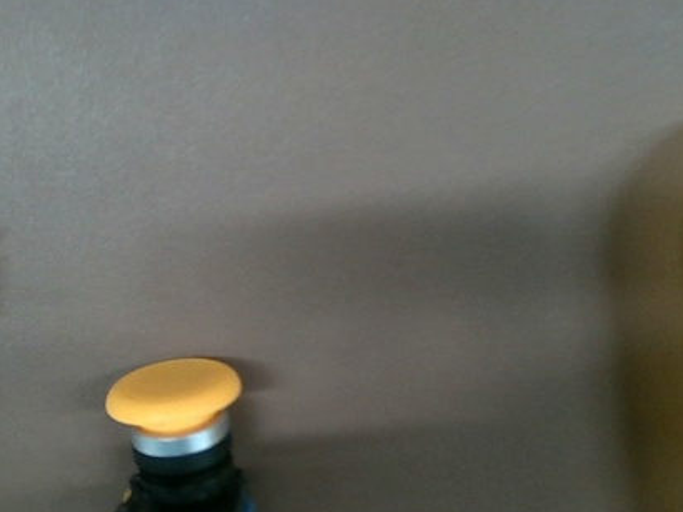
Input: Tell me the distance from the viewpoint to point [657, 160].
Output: 0.197 metres.
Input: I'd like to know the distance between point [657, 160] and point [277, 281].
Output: 0.115 metres.
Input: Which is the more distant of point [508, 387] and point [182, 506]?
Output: Point [508, 387].
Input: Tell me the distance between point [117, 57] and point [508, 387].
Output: 0.154 metres.
